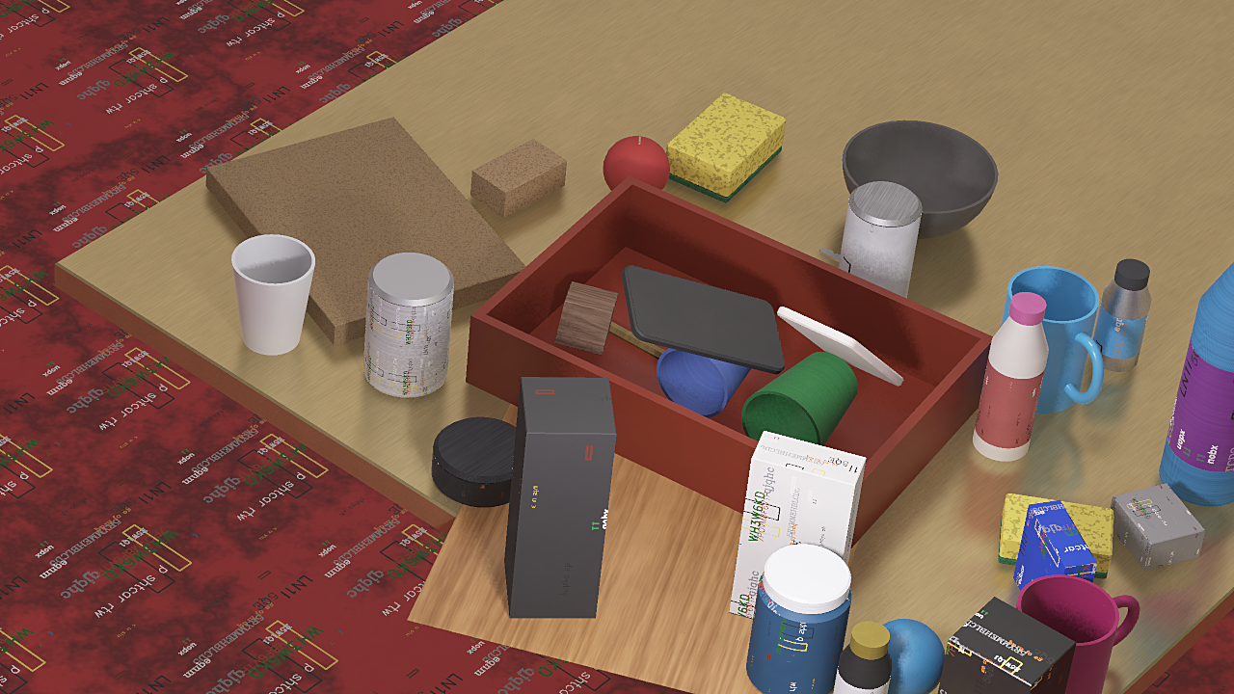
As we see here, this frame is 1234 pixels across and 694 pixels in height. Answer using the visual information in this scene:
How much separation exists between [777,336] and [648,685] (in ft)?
3.038

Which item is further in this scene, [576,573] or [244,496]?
[244,496]

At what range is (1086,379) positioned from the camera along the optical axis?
3.243 m

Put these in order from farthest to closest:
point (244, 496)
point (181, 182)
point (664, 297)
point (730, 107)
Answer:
point (181, 182)
point (244, 496)
point (730, 107)
point (664, 297)

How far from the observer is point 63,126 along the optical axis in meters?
4.710

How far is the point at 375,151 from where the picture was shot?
11.087ft

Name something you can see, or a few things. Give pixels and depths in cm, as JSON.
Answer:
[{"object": "phone", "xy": [840, 345], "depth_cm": 301.3}]

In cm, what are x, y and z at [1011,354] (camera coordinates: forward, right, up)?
(307.4, 33.7, -0.6)

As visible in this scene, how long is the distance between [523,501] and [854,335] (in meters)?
0.492

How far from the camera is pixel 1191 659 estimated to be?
410.4cm

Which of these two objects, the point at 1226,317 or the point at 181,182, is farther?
the point at 181,182

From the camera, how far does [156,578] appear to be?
4.061 m

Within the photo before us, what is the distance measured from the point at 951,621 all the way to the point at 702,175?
0.604m

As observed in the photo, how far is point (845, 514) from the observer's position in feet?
9.389

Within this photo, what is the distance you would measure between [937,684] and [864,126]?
80.2cm

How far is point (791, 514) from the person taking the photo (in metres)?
2.879

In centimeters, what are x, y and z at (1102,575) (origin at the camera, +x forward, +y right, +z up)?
(303.3, 40.9, -19.3)

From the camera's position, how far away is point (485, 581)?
296.8cm
